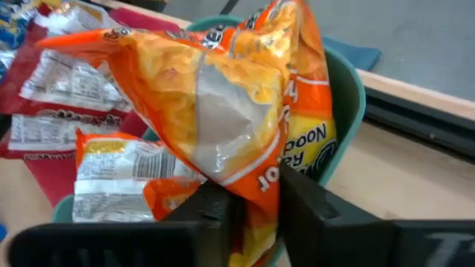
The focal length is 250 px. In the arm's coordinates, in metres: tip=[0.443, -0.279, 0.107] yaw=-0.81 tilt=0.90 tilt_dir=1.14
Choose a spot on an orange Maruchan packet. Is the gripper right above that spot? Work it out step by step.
Orange Maruchan packet: at (223, 104)
Where the gripper would land: (259, 175)
Error right in the image ≈ 0.004 m
Error up in the image ≈ 0.011 m
Image right, in the arm's axes = (cos(yaw), sin(yaw)) = (cos(-0.81), sin(-0.81)) = (0.689, -0.724)
Image up, in the arm's axes = (-sin(yaw), cos(yaw)) = (0.724, 0.689)
Move = error right × image right + error up × image up = 0.004 × (0.689, -0.724) + 0.011 × (0.724, 0.689) = (0.011, 0.005) m
Target = tip + move = (0.443, -0.279) + (0.011, 0.005) = (0.454, -0.274) m
Distance to move = √(0.011² + 0.005²) = 0.012 m
Lined up (within 0.02 m)? 0.012 < 0.02, so yes
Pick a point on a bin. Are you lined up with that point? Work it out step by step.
Bin: at (347, 96)
Where the gripper would land: (259, 175)
Error right in the image ≈ 0.044 m
Error up in the image ≈ 0.046 m
Image right, in the arm's axes = (cos(yaw), sin(yaw)) = (cos(-0.81), sin(-0.81)) = (0.689, -0.724)
Image up, in the arm's axes = (-sin(yaw), cos(yaw)) = (0.724, 0.689)
Move = error right × image right + error up × image up = 0.044 × (0.689, -0.724) + 0.046 × (0.724, 0.689) = (0.064, 0.000) m
Target = tip + move = (0.443, -0.279) + (0.064, 0.000) = (0.507, -0.279) m
Distance to move = √(0.064² + 0.000²) = 0.064 m
Lined up (within 0.02 m)? 0.064 ≥ 0.02, so no
